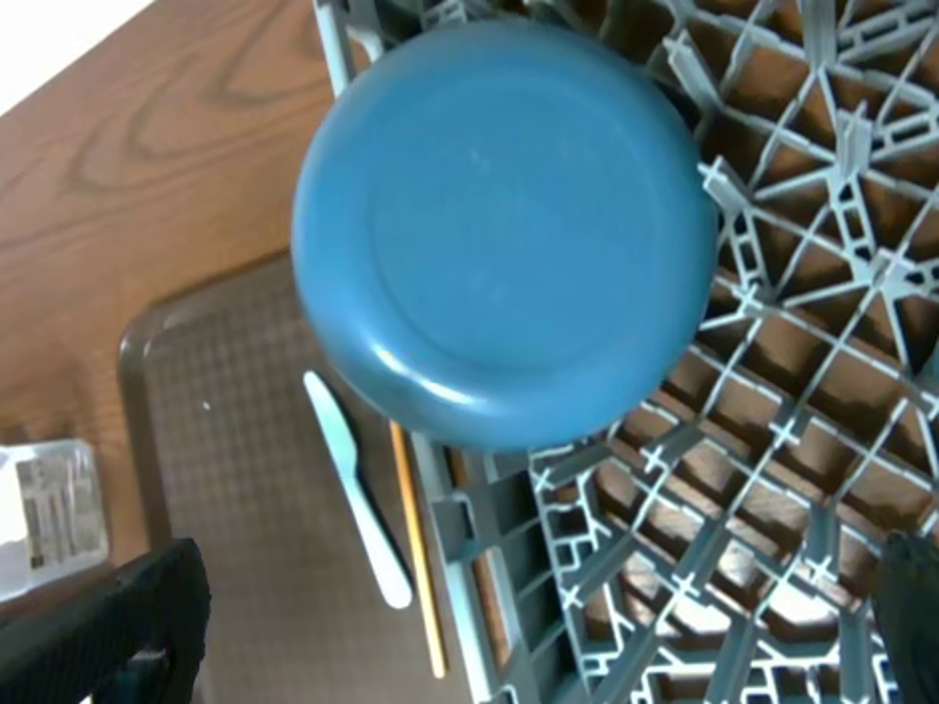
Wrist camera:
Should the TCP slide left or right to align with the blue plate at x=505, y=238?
Confirmed: left.
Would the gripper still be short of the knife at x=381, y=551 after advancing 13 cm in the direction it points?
Yes
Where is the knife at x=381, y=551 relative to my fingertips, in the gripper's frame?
Shift 0.112 m to the left, 0.228 m down and 0.268 m forward.
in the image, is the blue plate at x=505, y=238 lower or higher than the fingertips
In the image, the blue plate at x=505, y=238 appears higher than the fingertips.
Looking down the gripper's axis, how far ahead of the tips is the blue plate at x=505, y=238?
Something like 0.184 m.
